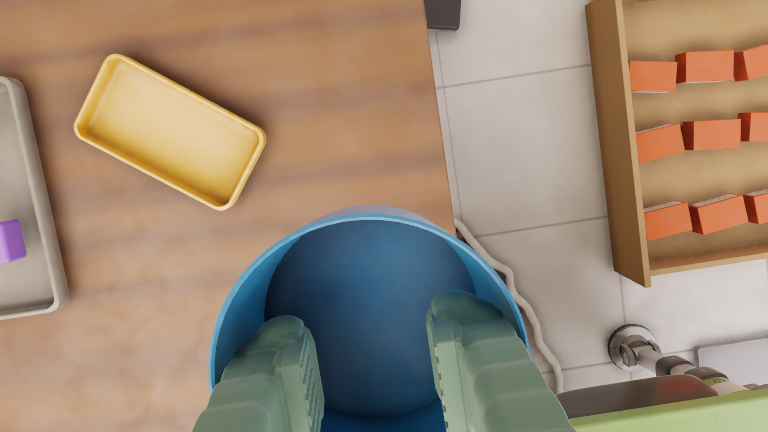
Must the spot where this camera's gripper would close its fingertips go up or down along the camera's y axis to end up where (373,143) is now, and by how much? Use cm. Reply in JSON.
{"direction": "up", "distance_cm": 10.9}

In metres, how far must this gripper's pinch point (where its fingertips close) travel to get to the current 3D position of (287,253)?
0.059

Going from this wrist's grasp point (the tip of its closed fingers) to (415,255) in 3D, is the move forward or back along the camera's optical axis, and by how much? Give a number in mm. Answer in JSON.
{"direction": "forward", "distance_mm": 29}

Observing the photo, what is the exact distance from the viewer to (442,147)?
506mm

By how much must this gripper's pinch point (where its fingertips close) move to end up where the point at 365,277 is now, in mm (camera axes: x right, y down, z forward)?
(-4, -28, 30)

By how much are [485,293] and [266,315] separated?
3.48 inches

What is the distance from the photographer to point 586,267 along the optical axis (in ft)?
4.244

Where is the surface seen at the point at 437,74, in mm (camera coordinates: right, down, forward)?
(103, -273, 1241)

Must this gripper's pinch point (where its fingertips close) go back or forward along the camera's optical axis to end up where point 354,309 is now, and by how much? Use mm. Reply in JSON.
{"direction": "forward", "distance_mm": 32}

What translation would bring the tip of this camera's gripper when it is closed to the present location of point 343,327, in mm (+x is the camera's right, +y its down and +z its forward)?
(-13, -7, 33)

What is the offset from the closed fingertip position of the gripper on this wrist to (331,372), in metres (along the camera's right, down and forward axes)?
(-0.018, 0.012, 0.035)

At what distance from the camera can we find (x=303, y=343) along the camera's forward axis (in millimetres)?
211

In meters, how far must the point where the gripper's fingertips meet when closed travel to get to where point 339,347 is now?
0.037

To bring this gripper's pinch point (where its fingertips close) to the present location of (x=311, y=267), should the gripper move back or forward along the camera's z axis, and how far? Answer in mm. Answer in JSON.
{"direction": "forward", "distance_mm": 29}

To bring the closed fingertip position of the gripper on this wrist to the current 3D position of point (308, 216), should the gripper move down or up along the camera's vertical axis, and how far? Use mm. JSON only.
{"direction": "up", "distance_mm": 52}

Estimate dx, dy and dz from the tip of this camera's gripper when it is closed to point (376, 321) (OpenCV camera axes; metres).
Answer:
(0.000, -0.010, 0.033)

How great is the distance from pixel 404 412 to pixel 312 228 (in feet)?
0.361

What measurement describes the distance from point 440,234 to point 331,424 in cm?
10.6

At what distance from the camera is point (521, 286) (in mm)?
1295

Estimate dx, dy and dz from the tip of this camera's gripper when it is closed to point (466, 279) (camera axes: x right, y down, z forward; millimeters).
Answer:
(36, -27, 31)
